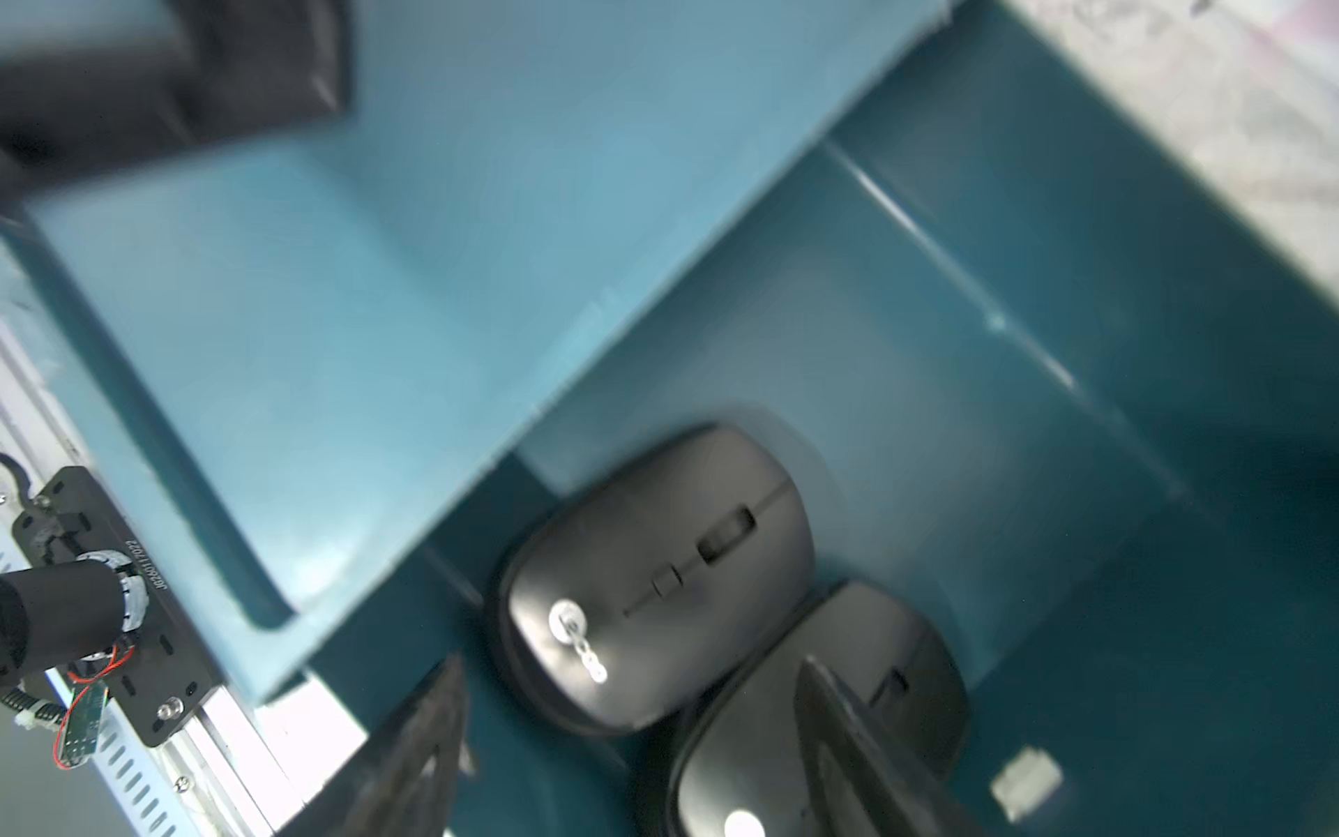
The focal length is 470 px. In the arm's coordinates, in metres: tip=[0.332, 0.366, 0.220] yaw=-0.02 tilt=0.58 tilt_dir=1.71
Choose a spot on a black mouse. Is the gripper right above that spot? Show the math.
Black mouse: pixel (644, 591)
Going straight down, the gripper lands at: (661, 619)
Offset right in the picture ~ -0.005 m
Offset up in the picture ~ 0.007 m
Picture right, in the arm's axes = (cos(yaw), sin(yaw)) = (cos(-0.02), sin(-0.02)) = (1.000, -0.020)
Picture up, in the arm's axes = (-sin(yaw), cos(yaw)) = (0.020, 1.000)
Move = offset right * picture right + offset up * picture up = -0.005 * (1.000, -0.020) + 0.007 * (0.020, 1.000) = (-0.005, 0.007) m
Goal = tip + move = (0.332, 0.366) + (-0.005, 0.007) = (0.327, 0.373) m
Length of the move = sqrt((-0.005)**2 + 0.007**2) = 0.009 m
Lined up (within 0.02 m)? 0.009 < 0.02, so yes
